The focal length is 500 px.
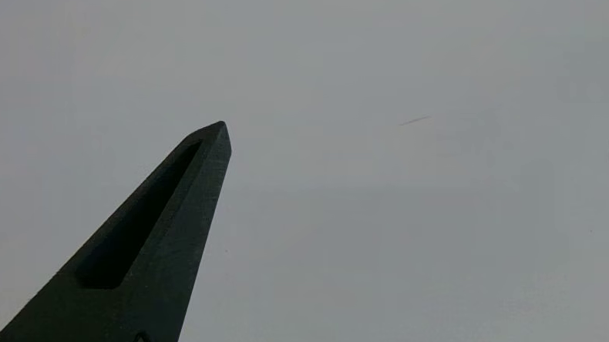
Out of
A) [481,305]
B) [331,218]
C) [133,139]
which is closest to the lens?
[481,305]

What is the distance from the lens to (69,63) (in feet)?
1.338

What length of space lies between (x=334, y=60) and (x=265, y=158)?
103 millimetres

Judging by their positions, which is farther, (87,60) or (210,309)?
(87,60)

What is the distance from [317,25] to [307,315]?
9.63 inches

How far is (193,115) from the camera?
1.176ft

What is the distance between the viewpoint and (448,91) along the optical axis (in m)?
0.342

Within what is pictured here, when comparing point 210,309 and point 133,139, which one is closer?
point 210,309

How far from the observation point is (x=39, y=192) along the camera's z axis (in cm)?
32.8

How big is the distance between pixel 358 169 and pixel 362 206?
1.10 inches

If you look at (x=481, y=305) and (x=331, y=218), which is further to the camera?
(x=331, y=218)

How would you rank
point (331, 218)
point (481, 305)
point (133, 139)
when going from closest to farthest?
point (481, 305) → point (331, 218) → point (133, 139)

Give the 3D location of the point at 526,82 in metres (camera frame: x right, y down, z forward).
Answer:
(0.160, -0.064, 0.340)

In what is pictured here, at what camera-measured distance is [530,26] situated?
1.241 feet

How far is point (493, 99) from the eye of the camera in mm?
332

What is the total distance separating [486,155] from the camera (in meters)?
0.304

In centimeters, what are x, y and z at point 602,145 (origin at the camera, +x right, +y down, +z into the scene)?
(19.2, -1.6, 29.7)

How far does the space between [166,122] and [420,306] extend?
211 mm

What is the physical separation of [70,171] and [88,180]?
0.017 metres

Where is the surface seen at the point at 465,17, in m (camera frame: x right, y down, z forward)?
(0.133, -0.127, 0.393)

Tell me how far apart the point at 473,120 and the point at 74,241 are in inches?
10.01

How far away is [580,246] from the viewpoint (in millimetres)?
256

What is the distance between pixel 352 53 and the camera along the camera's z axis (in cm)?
37.9
